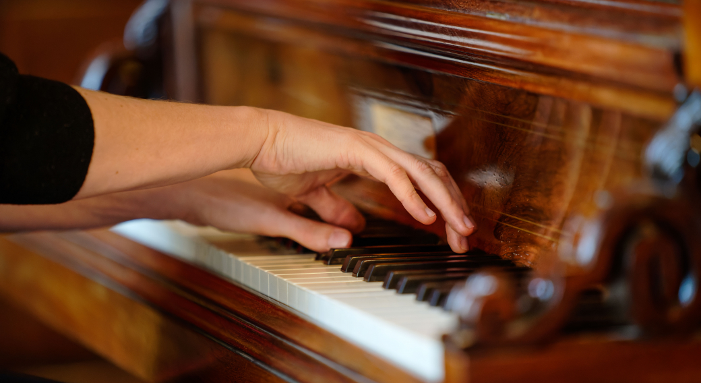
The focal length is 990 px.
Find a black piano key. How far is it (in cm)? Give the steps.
Location: (416, 258)
Edge pixels: (344, 262), (507, 261)
Size in pixels = sqrt((507 - 344)^2 + (262 - 261)^2) = 163 px
Actual size: about 9.2 cm
Distance from the camera = focal length * actual size / size in pixels = 990 * 9.2 / 163 = 55.9 cm
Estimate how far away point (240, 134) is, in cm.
56.2
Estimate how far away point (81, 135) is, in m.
0.52
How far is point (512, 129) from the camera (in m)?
0.57
